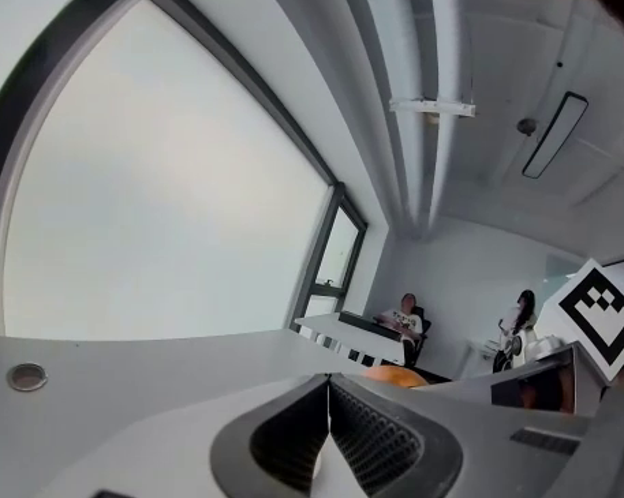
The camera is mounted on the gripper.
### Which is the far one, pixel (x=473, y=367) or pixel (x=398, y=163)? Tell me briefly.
I'd go with pixel (x=473, y=367).

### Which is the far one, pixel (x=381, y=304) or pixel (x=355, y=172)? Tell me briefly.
I'd go with pixel (x=381, y=304).

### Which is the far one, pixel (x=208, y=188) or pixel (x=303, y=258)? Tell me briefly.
I'd go with pixel (x=303, y=258).

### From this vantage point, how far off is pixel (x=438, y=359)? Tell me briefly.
I'd estimate 2.42 meters.

